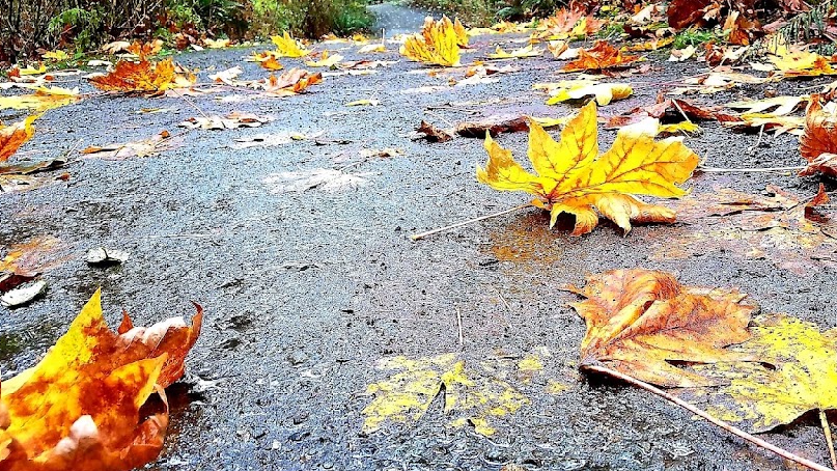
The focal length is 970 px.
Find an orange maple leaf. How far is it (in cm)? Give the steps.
Pixel: (658, 325)
Opposite edges: (575, 309), (749, 333)
Size in the image = √((749 − 575)² + (333 − 309)²) = 176 px
Actual size ≈ 12.5 cm
Distance = focal length × actual size ÷ size in the image = 970 × 12.5 ÷ 176 = 68.9 cm
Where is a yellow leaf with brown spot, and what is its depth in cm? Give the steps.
Pixel: (594, 172)
Opposite edges: (479, 168), (690, 174)
Size in the image = √((690 − 479)² + (174 − 168)²) = 211 px
Actual size ≈ 19.1 cm
Distance = focal length × actual size ÷ size in the image = 970 × 19.1 ÷ 211 = 87.8 cm
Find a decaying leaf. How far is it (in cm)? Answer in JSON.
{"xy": [770, 229], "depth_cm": 89.0}
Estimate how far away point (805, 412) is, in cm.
60.0
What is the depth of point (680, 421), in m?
0.603
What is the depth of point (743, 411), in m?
0.606
